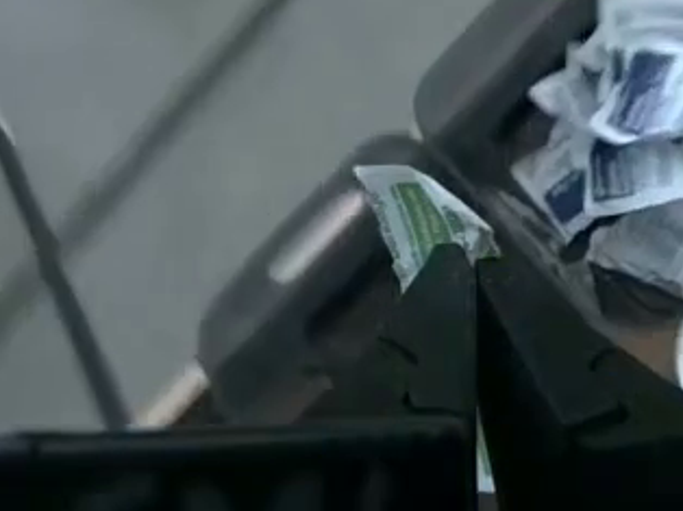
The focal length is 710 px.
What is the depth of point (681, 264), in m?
0.296
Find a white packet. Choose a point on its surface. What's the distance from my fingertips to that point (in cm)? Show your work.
Where the fingertips would meet: at (480, 285), depth ~ 11.0 cm
White packet: at (662, 244), depth ~ 30.0 cm
Ahead = object depth - fingertip depth = 30.0 - 11.0 = 19.0 cm
Right of the fingertips ~ 9.5 cm
Down from the fingertips ~ 1.6 cm
Distance = sqrt(ahead**2 + right**2 + down**2) = sqrt(19.0**2 + 9.5**2 + 1.6**2) = 21.3 cm
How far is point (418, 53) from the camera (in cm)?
145.1
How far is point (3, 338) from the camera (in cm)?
179.5
